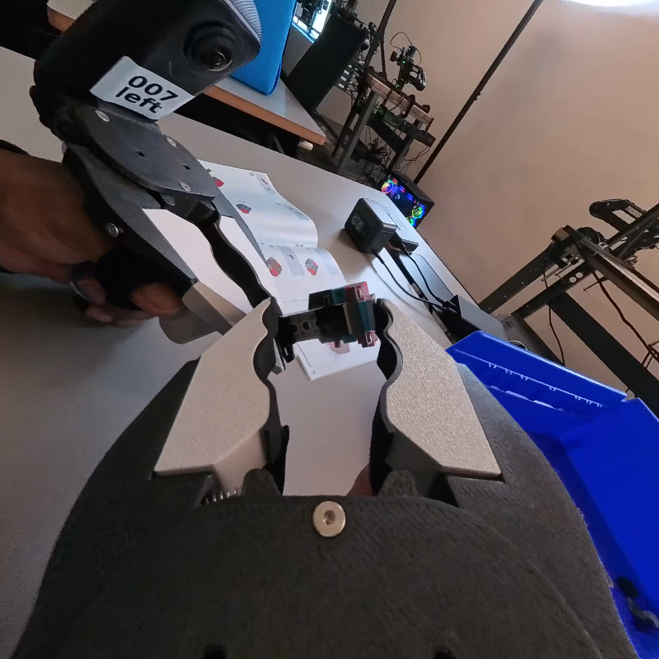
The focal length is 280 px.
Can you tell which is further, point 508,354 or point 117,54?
point 508,354

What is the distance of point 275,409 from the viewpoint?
0.08 m

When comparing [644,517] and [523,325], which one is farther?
[523,325]

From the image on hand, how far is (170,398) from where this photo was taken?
0.08m

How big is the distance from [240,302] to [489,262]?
2.87m

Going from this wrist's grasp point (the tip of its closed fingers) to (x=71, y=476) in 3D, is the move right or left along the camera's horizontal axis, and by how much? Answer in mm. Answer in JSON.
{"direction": "left", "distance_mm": 135}

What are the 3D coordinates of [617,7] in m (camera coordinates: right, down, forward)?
(1.865, -2.087, 1.791)

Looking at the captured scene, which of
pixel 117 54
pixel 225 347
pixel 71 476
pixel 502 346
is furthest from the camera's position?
pixel 502 346

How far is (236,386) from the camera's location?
83mm

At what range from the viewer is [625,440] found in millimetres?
328

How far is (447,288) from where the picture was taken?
0.55 m

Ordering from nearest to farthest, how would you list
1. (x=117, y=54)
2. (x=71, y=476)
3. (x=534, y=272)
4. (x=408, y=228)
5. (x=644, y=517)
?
(x=117, y=54)
(x=71, y=476)
(x=644, y=517)
(x=408, y=228)
(x=534, y=272)

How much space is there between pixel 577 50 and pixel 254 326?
3.24 meters

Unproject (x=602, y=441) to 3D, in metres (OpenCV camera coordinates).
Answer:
(0.340, 0.140, 0.345)

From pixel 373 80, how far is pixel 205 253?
279.1 cm

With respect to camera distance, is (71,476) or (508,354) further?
(508,354)

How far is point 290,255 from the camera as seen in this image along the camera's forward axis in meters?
0.34

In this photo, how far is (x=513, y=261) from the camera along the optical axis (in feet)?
7.73

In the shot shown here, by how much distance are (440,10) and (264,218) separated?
4.09 meters

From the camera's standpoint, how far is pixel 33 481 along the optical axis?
0.457 feet

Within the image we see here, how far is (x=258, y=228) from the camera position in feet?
1.14

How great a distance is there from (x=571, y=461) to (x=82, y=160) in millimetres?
548

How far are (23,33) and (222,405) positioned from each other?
4.986 feet

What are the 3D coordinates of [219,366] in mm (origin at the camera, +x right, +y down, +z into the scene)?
(-36, 12, 90)

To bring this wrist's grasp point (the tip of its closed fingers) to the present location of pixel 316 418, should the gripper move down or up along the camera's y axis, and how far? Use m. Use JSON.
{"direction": "down", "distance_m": 0.090}

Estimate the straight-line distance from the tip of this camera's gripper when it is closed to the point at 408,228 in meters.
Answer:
0.58

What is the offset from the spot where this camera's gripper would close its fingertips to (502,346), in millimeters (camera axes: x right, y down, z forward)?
(158, 30, 98)
